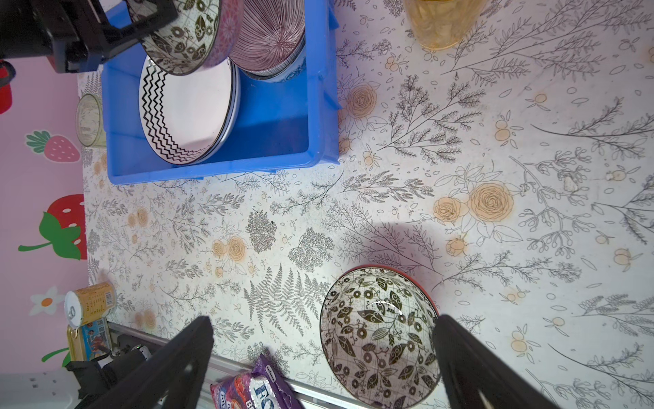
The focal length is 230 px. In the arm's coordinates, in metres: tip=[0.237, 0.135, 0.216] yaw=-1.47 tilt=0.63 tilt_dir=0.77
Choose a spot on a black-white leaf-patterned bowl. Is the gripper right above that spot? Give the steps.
Black-white leaf-patterned bowl: at (378, 314)
Going straight down, the gripper lands at: (389, 245)
Offset right in the image ≈ -0.010 m
Offset up in the image ≈ -0.072 m
Image right, in the arm's axes = (cos(yaw), sin(yaw)) = (cos(-1.47), sin(-1.47)) = (0.101, -0.995)
Image up, in the arm's axes = (-sin(yaw), cos(yaw)) = (0.995, 0.101)
Move = offset right × image right + offset up × image up = -0.010 × (0.101, -0.995) + (-0.072) × (0.995, 0.101) = (-0.073, 0.003) m
Goal = tip + move = (0.237, 0.135) + (-0.073, 0.003) = (0.164, 0.138) m
Distance to move = √((-0.073)² + 0.003²) = 0.073 m
Lined up (within 0.02 m)? 0.073 ≥ 0.02, so no
